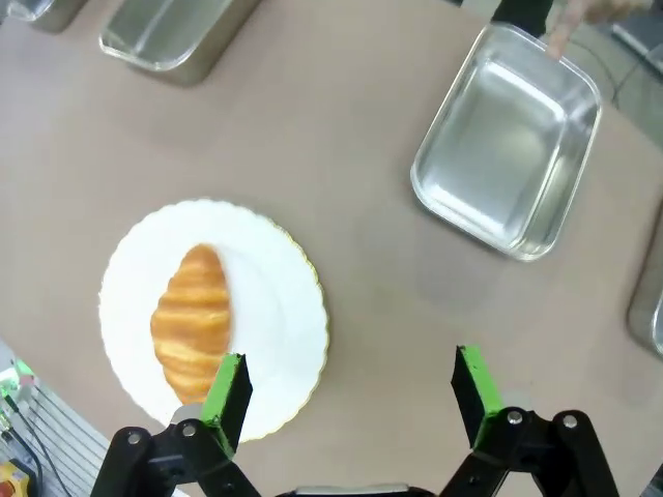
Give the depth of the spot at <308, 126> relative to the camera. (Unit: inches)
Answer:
~12.5 inches.
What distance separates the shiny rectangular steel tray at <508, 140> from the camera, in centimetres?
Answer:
~30.6 centimetres.
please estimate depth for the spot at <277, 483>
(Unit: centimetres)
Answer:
~32.0 centimetres.
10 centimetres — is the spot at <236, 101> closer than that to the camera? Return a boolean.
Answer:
False
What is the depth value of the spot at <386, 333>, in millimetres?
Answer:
~313 millimetres.
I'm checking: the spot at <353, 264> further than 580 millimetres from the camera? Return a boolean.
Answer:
False
